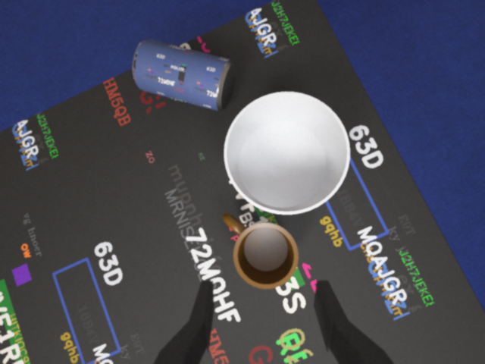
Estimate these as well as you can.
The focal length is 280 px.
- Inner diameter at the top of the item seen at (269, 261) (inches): 2.5 inches
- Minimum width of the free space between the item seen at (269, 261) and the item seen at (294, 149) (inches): 0.5 inches
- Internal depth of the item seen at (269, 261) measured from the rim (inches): 2.2 inches
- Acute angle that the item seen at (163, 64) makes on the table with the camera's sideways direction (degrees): 17°
